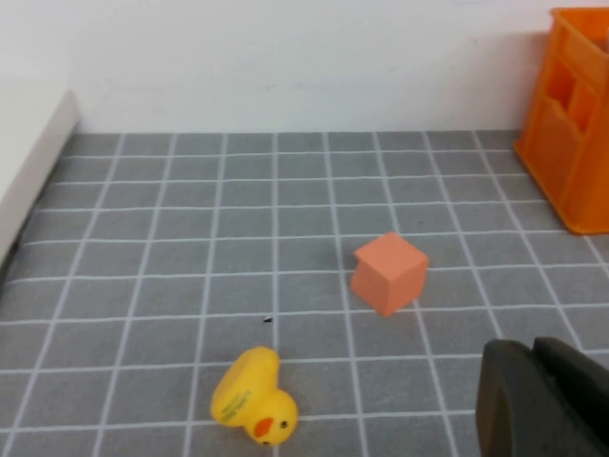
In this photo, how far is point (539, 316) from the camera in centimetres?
40.9

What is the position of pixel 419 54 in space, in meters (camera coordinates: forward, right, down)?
(0.546, 0.112, -0.171)

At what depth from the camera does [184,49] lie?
1.772 ft

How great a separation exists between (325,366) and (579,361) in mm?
284

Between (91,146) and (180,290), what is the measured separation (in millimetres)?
232

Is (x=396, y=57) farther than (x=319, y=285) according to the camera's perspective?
Yes

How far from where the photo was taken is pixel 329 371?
0.371m

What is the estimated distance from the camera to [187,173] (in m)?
0.542

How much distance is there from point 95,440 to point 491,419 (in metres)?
0.288

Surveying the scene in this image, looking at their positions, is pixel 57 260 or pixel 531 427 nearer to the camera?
pixel 531 427

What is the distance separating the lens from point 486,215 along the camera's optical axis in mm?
496

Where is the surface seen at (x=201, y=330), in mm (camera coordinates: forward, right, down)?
(395, -68, 65)

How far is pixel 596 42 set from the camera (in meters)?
0.501

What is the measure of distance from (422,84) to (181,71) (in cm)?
23.4

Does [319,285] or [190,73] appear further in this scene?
[190,73]

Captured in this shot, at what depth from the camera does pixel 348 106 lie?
581 millimetres

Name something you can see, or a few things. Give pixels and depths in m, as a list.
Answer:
- holder (577, 124): 0.458 m
- orange cube (388, 272): 0.386 m

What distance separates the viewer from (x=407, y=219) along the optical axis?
0.492 m
